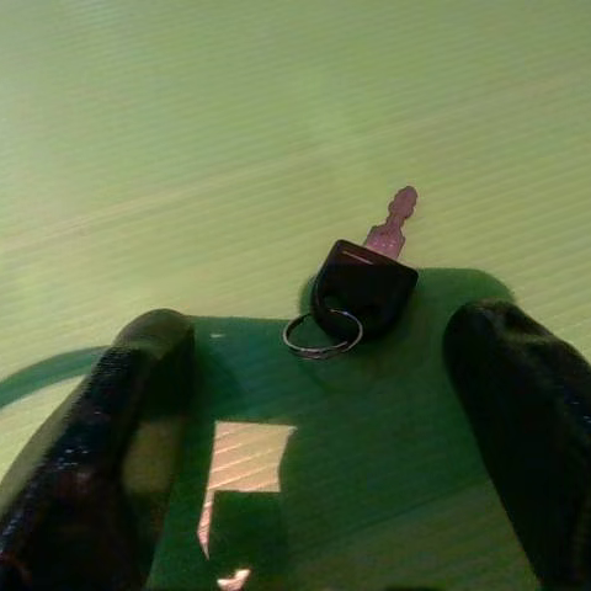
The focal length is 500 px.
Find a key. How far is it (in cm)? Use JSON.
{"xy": [365, 277], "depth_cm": 10.7}
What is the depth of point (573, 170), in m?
0.128
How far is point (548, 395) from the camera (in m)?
0.068
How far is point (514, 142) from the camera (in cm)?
13.1
